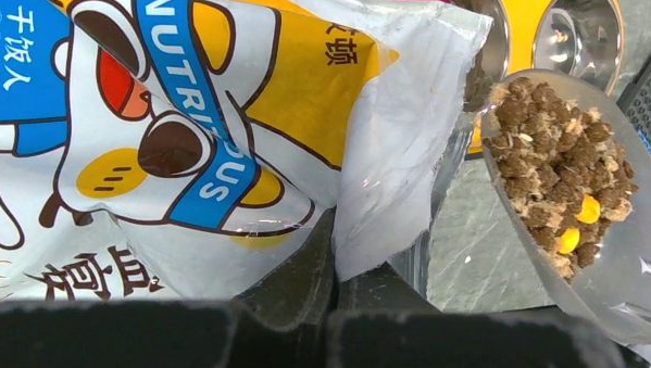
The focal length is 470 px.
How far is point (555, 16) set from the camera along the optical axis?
0.47m

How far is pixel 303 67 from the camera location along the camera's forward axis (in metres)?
0.14

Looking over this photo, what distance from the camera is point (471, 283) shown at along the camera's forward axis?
0.54 m

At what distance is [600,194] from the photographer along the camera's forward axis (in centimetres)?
14.7

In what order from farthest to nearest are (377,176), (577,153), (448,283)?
(448,283)
(577,153)
(377,176)

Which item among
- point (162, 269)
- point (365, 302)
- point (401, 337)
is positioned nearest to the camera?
point (401, 337)

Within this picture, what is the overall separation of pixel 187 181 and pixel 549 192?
11.6 centimetres

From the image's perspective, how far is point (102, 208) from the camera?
16.7cm

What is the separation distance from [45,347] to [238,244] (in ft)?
0.41

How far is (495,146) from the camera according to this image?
0.14 meters

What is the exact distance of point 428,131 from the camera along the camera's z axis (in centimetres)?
11.5

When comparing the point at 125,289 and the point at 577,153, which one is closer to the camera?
the point at 577,153

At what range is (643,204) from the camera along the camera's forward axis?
6.41 inches

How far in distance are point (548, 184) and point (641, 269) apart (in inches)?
2.73

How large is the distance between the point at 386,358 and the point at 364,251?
0.07 metres

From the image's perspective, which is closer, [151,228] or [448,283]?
[151,228]

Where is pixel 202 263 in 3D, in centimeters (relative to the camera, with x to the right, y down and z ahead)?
(-4.1, 2.6, 16.3)

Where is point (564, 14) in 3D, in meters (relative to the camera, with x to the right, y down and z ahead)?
(0.254, -0.180, 0.468)

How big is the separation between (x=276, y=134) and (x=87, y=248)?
0.08 m

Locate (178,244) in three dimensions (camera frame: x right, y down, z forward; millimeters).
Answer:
(-49, 20, 163)

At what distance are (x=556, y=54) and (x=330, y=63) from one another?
0.46 meters

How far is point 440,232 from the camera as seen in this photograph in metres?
0.50

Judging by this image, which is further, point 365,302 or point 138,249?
point 138,249
